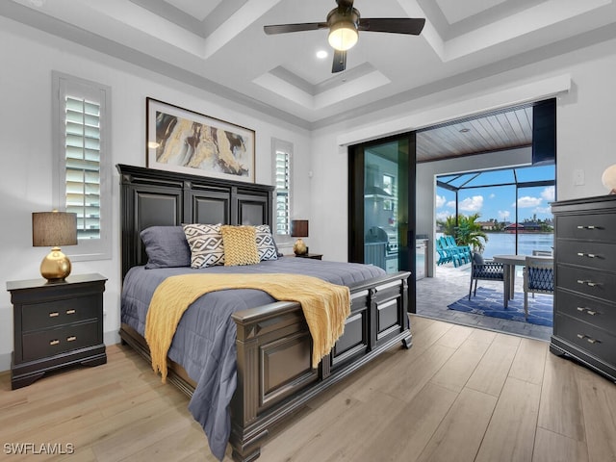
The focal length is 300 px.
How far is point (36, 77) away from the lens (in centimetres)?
248

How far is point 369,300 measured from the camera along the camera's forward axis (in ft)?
7.54

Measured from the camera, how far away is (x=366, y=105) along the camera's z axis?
4.23 meters

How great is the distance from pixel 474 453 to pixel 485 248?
7.94 metres

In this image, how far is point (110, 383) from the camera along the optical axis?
2.14 meters

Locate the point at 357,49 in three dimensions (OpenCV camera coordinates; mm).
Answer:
(521, -1906, 3121)

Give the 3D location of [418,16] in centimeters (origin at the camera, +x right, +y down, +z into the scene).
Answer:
(94, -183, 254)

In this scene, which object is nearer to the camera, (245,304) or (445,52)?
(245,304)

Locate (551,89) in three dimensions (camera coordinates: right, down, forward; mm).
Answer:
(2270, -1326, 2775)

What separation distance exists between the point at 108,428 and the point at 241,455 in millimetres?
835

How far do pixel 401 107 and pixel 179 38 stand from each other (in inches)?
106

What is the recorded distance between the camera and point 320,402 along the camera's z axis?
1.90m

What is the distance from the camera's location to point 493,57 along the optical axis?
9.89ft

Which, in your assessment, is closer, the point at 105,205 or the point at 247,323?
the point at 247,323

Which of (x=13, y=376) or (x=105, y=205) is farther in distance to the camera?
(x=105, y=205)

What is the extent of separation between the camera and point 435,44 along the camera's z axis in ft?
9.57

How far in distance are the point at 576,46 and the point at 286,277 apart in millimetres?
3348

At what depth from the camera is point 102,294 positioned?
244 centimetres

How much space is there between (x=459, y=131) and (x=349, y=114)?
6.94 ft

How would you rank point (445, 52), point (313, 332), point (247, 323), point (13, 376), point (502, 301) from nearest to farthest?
point (247, 323)
point (313, 332)
point (13, 376)
point (445, 52)
point (502, 301)

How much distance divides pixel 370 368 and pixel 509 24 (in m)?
3.30

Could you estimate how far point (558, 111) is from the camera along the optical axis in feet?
9.23

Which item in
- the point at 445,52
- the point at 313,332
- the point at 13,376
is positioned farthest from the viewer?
the point at 445,52
